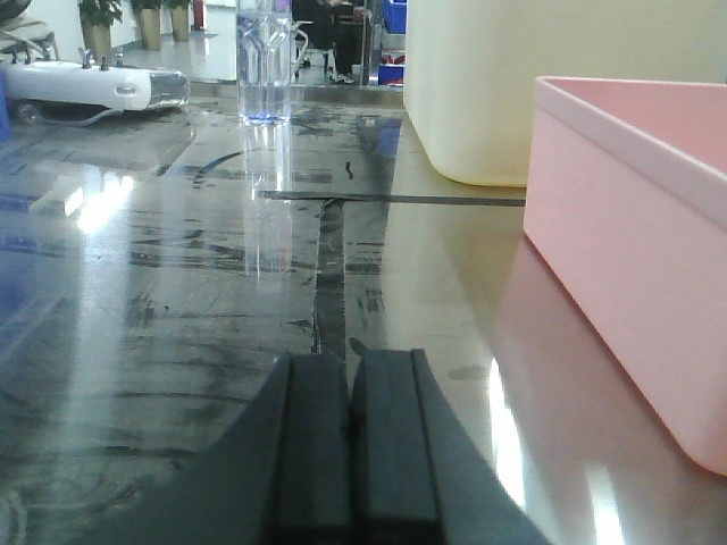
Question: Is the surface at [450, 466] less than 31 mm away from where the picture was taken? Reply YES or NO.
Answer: NO

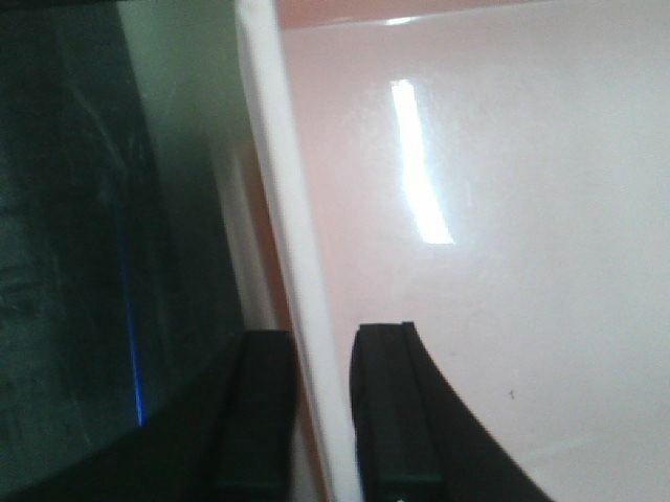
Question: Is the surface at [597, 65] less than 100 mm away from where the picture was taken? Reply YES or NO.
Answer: NO

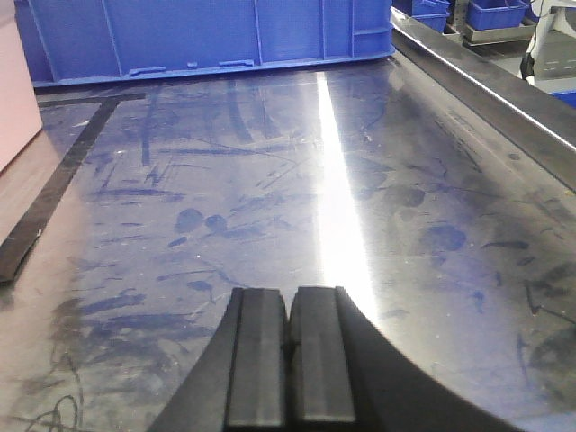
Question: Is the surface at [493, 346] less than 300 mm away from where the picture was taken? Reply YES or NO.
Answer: YES

